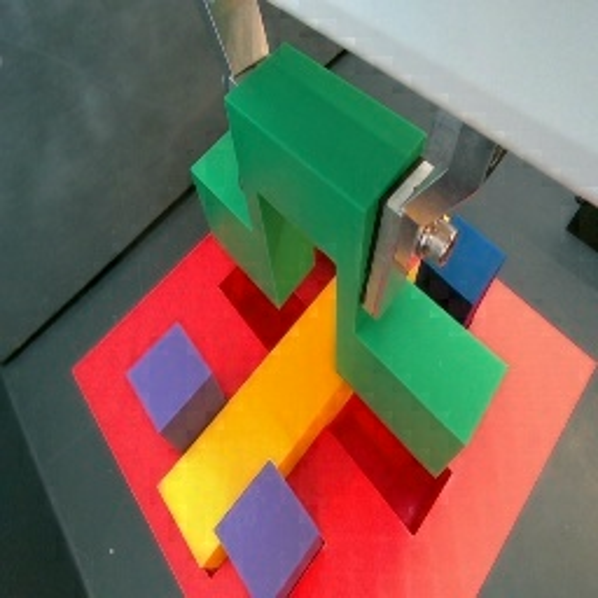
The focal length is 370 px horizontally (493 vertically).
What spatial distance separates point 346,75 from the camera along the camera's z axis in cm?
41.5

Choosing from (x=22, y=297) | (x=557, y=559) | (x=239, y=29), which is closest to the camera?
(x=239, y=29)

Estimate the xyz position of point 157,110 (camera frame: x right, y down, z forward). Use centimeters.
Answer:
(-12.5, -13.3, 33.8)

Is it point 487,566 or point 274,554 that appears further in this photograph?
point 487,566

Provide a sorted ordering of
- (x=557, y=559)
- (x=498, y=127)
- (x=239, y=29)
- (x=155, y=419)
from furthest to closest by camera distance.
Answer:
(x=557, y=559), (x=155, y=419), (x=239, y=29), (x=498, y=127)

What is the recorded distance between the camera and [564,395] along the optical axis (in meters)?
0.205

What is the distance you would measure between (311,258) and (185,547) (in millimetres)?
136

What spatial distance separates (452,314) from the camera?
18.6 cm

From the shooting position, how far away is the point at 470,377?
143mm

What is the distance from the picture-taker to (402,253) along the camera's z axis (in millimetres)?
116

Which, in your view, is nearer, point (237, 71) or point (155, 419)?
point (237, 71)

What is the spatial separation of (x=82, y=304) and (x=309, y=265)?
22.6 cm

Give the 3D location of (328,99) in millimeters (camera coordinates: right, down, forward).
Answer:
(13, -53, 127)

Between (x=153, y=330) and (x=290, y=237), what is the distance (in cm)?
11.4

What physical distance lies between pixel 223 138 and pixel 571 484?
0.899 ft

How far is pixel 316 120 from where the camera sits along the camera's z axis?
0.404 feet

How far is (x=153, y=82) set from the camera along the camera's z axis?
1.095ft

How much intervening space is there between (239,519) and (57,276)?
10.36 inches

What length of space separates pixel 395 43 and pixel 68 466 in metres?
0.300

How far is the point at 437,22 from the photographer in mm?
63

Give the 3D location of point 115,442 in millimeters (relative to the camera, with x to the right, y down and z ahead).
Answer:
(-105, 63, 215)

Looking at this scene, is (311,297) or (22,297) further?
(22,297)

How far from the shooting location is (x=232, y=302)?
27.6 centimetres
